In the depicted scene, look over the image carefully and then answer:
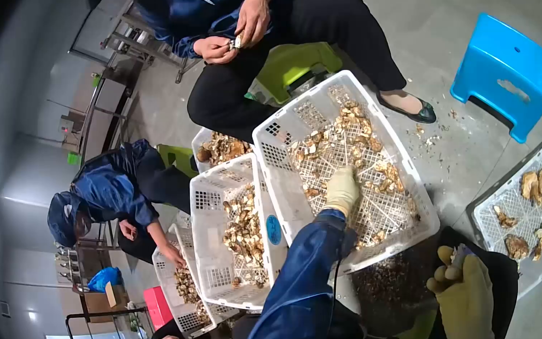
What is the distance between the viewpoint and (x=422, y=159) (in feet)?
2.16

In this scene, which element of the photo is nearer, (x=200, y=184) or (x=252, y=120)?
(x=252, y=120)

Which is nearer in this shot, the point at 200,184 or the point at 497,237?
the point at 497,237

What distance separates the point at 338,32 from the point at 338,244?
0.51m

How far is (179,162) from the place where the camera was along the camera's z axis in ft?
4.28

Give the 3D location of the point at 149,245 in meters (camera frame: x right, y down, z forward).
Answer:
(-0.689, 0.401, 1.035)

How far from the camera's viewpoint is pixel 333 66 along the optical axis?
3.099 feet

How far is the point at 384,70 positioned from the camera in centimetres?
50.8

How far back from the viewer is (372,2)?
0.85 meters

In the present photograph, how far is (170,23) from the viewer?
1.848 ft

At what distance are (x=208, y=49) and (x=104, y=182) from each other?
760 mm

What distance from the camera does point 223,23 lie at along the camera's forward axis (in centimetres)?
58.0

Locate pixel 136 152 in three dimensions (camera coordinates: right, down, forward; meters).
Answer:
(-0.695, -0.095, 0.977)

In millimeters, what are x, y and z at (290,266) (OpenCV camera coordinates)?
(29, 161, 340)

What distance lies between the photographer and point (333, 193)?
1.708ft

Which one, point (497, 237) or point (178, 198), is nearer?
point (497, 237)

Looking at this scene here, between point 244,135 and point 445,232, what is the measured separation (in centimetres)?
73.3

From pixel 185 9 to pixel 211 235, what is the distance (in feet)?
2.68

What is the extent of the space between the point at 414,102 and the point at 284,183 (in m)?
0.55

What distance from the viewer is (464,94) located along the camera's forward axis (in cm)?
55.3

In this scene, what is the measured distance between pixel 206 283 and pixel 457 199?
0.98m
